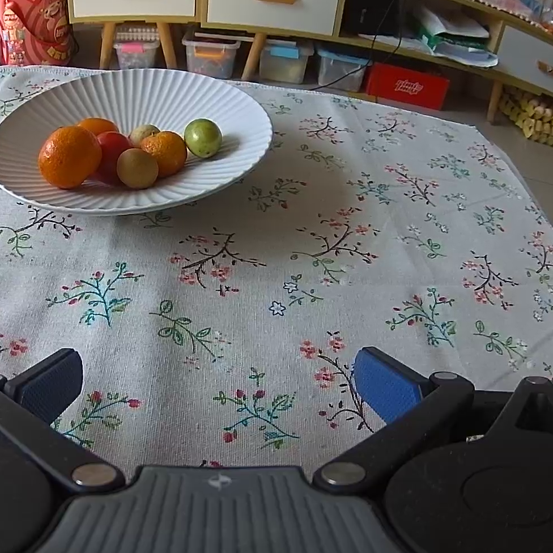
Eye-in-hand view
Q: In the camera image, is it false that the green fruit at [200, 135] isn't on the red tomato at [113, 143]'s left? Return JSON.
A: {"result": "no"}
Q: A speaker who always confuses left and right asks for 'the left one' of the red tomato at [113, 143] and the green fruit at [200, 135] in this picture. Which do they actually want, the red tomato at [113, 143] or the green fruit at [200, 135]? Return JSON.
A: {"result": "the green fruit"}
